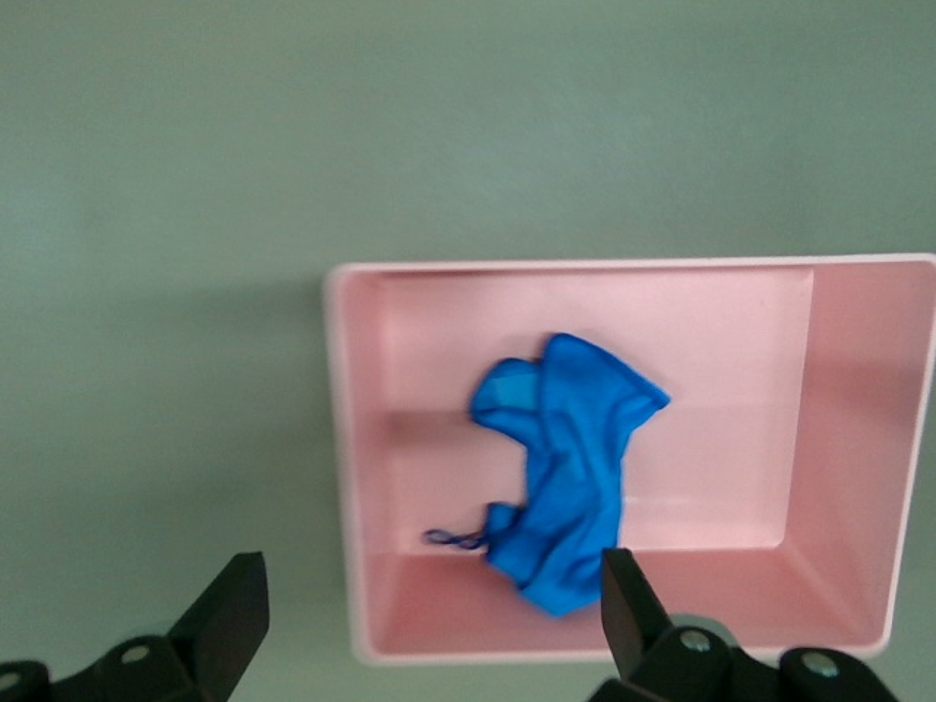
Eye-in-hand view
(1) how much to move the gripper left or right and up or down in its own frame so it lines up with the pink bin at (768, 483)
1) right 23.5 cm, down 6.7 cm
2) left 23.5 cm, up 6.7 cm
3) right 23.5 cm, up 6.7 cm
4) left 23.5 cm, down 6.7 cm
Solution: 1
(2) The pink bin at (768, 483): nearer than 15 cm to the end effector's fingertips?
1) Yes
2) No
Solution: 2
